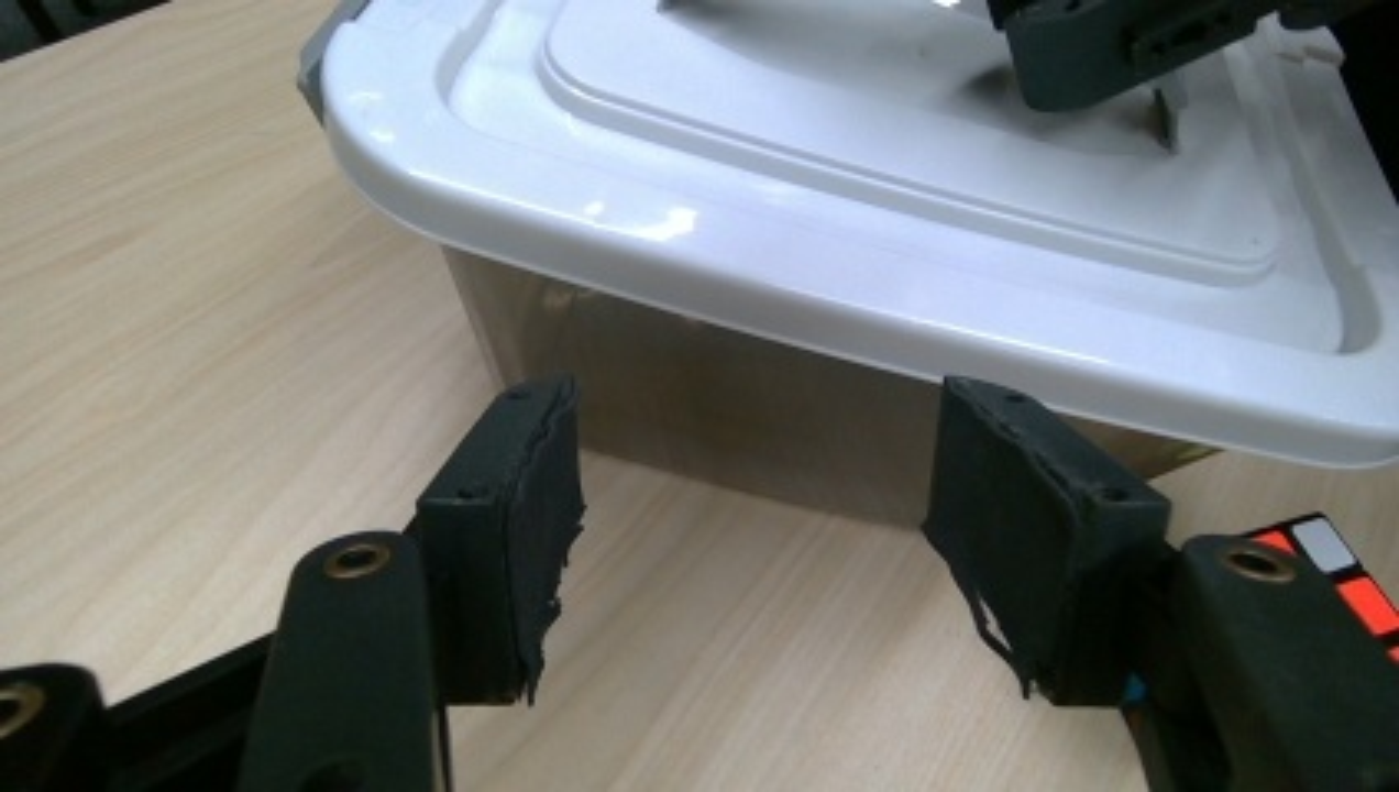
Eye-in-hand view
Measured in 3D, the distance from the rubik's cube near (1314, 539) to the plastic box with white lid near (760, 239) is 19.6 centimetres.
